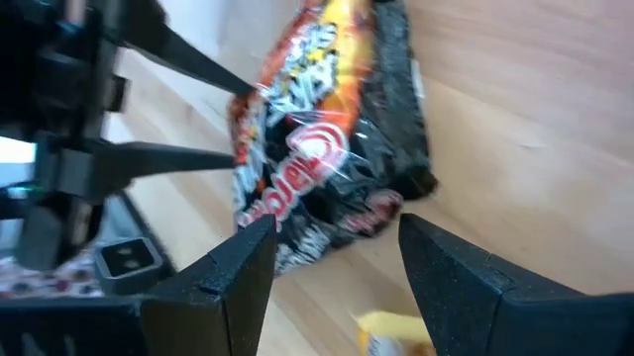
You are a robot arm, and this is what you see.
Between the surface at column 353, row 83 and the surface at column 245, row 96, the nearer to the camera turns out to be the surface at column 353, row 83.
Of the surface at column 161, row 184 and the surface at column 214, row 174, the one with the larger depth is the surface at column 161, row 184.
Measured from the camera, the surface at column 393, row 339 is 13.5cm away.
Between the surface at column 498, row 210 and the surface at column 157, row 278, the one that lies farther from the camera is the surface at column 157, row 278.
